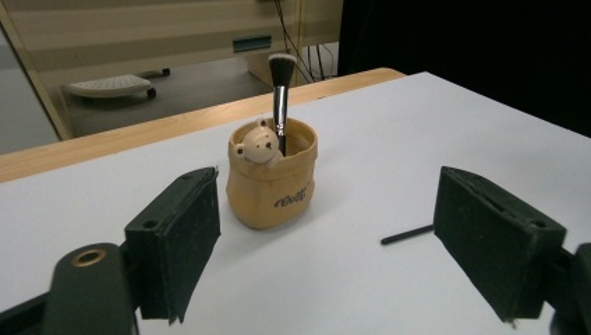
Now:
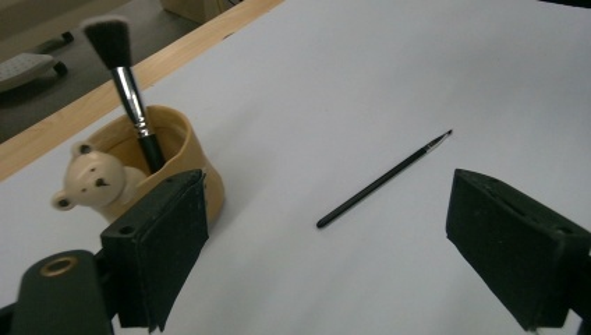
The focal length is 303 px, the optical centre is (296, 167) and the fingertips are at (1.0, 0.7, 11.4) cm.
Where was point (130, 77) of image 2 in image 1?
[285, 94]
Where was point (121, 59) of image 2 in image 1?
[285, 82]
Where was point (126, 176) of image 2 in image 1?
[277, 150]
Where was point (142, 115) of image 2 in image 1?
[283, 121]
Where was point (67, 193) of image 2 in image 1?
[245, 145]
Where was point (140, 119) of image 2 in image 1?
[280, 123]
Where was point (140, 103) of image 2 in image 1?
[284, 113]
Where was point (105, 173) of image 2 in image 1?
[272, 141]
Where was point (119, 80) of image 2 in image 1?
[278, 94]
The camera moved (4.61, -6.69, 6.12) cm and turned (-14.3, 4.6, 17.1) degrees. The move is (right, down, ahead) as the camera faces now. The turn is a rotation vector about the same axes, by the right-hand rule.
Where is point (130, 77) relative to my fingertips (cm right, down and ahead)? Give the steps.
Same point in image 1: (285, 94)
Lens distortion: small
With the camera's turn undone = (285, 94) rotated by (14.3, -4.6, -17.1) degrees = (223, 18)
Shift in x = 223 - 130 = 93 px
Pixels from centre = 223 - 296 = -73 px
Depth = (focal length * move right - pixels from centre * move ahead) / shift = (303 * 4.61 - (-73) * 6.12) / 93 = (1396.83 - (-446.76)) / 93 = 1843.59 / 93 = 19.8 cm
Right of the camera = (x - centre x) * depth / focal length = (130 - 296) * 19.8 / 303 = -10.8 cm
Down from the camera = (y - centre y) * depth / focal length = (77 - 167) * 19.8 / 303 = -5.9 cm
From the fingertips = (right, down, depth) - fingertips = (-10.8, -5.9, 19.8) - (1.0, 0.7, 11.4) = (-11.8, -6.6, 8.4) cm
Is that point where the fingertips would close? no
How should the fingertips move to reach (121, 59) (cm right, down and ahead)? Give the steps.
Same point in image 1: (285, 82)
Lens distortion: small
With the camera's turn undone = (285, 82) rotated by (14.3, -4.6, -17.1) degrees = (219, 4)
Shift in x = 219 - 121 = 98 px
Pixels from centre = 219 - 296 = -77 px
Depth = (focal length * move right - pixels from centre * move ahead) / shift = (303 * 4.61 - (-77) * 6.12) / 98 = (1396.83 - (-471.24)) / 98 = 1868.07 / 98 = 19.1 cm
Right of the camera = (x - centre x) * depth / focal length = (121 - 296) * 19.1 / 303 = -11.0 cm
Down from the camera = (y - centre y) * depth / focal length = (59 - 167) * 19.1 / 303 = -6.8 cm
From the fingertips = (right, down, depth) - fingertips = (-11.0, -6.8, 19.1) - (1.0, 0.7, 11.4) = (-12.0, -7.5, 7.7) cm
Is that point where the fingertips would close? no
